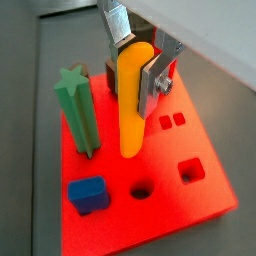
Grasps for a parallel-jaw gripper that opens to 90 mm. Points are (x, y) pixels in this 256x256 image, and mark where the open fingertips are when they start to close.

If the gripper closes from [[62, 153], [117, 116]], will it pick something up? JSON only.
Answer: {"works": false, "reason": "misses"}

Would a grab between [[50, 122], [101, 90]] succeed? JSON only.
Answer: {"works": true}

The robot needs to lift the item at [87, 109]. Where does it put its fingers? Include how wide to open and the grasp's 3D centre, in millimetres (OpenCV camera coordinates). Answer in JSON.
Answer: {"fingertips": [[53, 116], [99, 96]], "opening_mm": 56, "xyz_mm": [-56, -21, 185]}

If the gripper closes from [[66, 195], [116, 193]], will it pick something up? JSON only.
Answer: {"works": true}

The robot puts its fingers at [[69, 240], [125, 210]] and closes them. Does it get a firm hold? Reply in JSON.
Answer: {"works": false, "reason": "slips"}

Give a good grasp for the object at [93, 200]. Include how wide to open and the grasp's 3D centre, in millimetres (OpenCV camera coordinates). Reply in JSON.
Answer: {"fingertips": [[90, 169], [94, 231]], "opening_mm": 56, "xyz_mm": [-39, 63, 188]}

